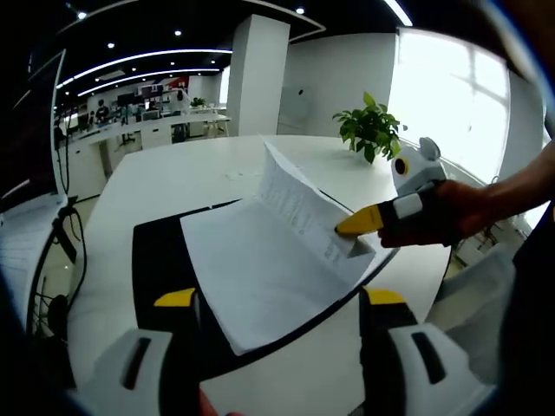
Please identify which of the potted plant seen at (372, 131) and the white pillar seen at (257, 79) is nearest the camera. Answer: The potted plant is the nearer one.
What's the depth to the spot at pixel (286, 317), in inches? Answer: About 7.9 inches from the camera.
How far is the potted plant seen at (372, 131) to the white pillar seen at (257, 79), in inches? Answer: roughly 92.9 inches
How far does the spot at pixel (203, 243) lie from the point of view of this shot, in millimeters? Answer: It's 296 millimeters away.
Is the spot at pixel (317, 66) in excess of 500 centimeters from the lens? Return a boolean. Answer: false
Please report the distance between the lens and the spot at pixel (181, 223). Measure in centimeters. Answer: The spot at pixel (181, 223) sits about 33.2 centimeters away.
